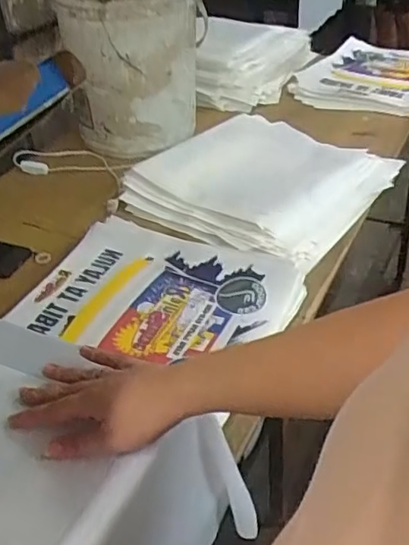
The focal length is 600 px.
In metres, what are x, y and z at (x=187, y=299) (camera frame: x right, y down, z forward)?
(-0.024, 0.039, 0.867)

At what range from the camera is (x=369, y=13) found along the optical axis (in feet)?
8.257

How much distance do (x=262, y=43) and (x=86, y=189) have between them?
0.638 m

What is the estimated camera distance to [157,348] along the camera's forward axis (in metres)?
0.788

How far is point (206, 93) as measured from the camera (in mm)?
1390

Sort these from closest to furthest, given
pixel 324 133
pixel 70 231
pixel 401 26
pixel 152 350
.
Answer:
pixel 152 350 < pixel 70 231 < pixel 324 133 < pixel 401 26

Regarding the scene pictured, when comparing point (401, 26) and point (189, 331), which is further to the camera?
point (401, 26)

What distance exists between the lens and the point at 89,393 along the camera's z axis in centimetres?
49.6

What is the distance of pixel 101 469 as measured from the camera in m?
0.480

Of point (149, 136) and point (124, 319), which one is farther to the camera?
point (149, 136)

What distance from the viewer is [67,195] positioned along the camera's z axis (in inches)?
44.97

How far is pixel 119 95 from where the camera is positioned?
1.196 meters

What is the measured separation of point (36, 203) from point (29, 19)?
0.441 meters

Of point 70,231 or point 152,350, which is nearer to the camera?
point 152,350

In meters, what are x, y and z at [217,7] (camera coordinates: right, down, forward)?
(0.043, -0.887, 1.981)

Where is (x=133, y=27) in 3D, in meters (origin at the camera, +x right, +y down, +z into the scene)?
(-0.128, -0.439, 1.063)

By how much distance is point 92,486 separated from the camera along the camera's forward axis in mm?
471

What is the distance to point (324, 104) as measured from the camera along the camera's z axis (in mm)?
1465

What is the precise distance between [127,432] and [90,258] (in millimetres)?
512

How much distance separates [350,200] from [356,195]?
19mm

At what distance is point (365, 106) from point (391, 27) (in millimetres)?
1276

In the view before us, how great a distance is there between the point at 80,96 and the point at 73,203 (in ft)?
0.720

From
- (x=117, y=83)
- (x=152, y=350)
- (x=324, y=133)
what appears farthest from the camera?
(x=324, y=133)
